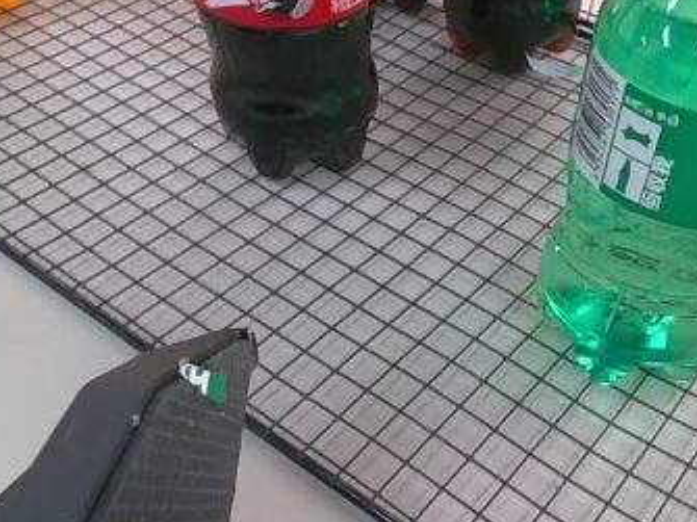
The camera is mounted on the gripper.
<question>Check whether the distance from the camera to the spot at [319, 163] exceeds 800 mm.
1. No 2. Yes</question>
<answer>1. No</answer>
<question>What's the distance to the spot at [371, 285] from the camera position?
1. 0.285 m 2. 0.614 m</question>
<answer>1. 0.285 m</answer>
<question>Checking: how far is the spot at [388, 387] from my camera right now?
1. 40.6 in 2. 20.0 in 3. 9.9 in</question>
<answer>3. 9.9 in</answer>
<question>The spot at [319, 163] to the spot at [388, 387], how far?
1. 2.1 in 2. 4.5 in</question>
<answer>2. 4.5 in</answer>
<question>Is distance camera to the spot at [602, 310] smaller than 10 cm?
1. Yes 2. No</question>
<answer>2. No</answer>
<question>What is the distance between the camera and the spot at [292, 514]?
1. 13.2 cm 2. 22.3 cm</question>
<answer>2. 22.3 cm</answer>
